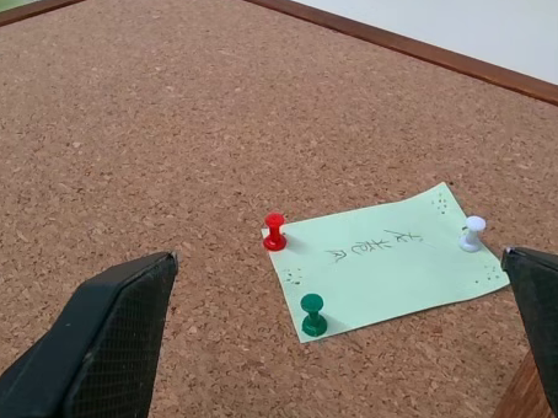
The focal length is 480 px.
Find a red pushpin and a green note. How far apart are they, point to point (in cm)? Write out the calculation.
Red pushpin: at (275, 241), depth ≈ 17.4 cm
Green note: at (381, 262), depth ≈ 16.8 cm
Difference in the image plane ≈ 3.8 cm
Depth difference = 17.4 - 16.8 = 0.6 cm
Straight-line distance = sqrt(difference in the image plane^2 + depth difference^2) = sqrt(3.8^2 + 0.6^2) = 3.8 cm
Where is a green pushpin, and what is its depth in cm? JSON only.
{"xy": [314, 326], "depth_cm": 14.9}
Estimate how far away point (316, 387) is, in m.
0.136
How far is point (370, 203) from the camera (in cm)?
19.2
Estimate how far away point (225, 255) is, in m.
0.172
